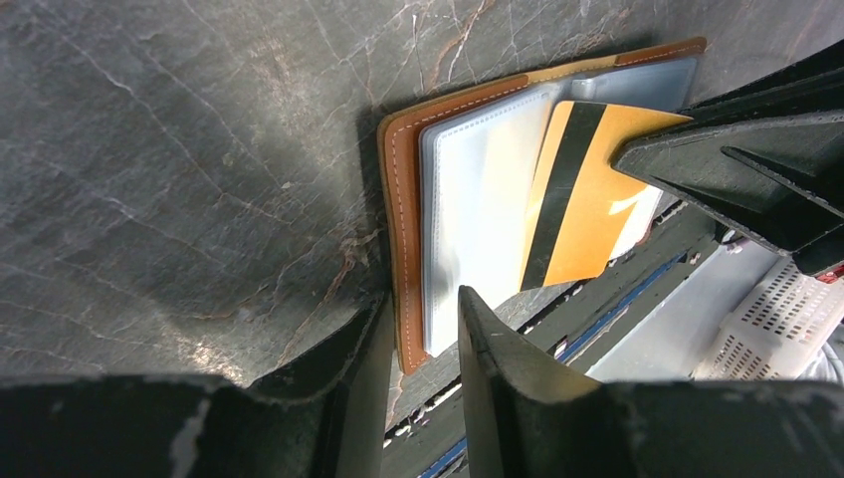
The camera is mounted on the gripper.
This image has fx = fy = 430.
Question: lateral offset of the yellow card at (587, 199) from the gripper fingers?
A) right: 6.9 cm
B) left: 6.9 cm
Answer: A) right: 6.9 cm

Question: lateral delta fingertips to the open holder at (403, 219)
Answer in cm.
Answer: Left: 0.6 cm.

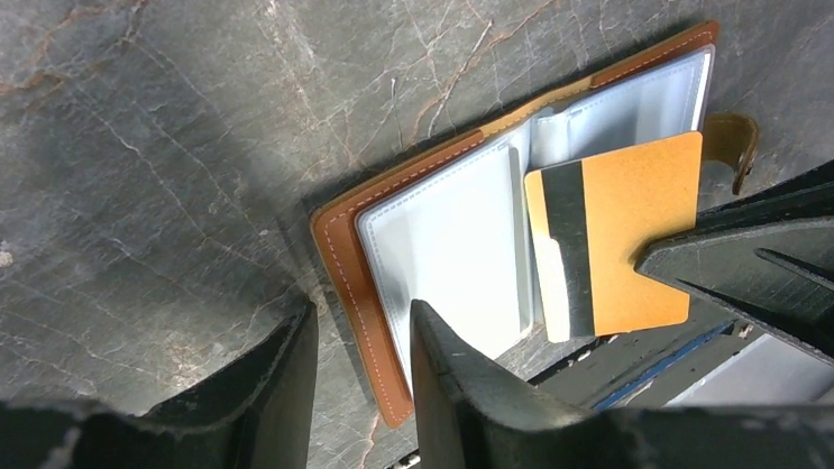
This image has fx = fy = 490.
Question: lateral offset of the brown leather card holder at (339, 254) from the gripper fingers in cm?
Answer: Left: 0.6 cm.

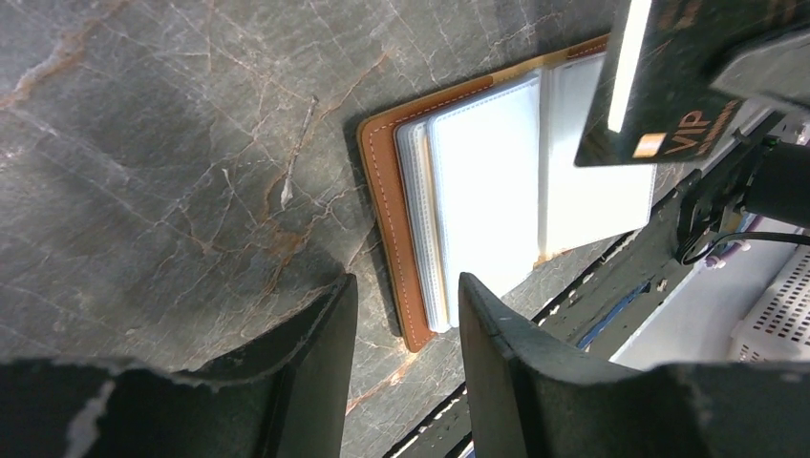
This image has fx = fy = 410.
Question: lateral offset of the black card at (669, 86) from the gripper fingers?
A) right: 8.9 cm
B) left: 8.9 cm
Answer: A) right: 8.9 cm

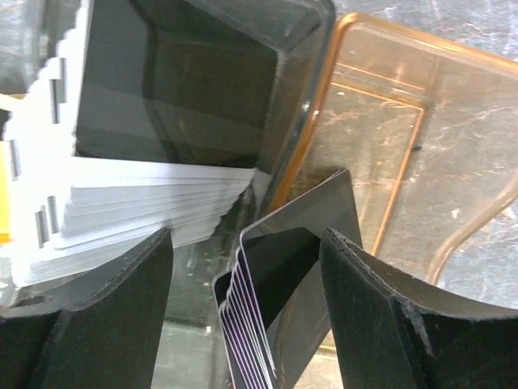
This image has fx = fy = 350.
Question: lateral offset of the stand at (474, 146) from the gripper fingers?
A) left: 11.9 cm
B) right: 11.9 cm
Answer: B) right: 11.9 cm

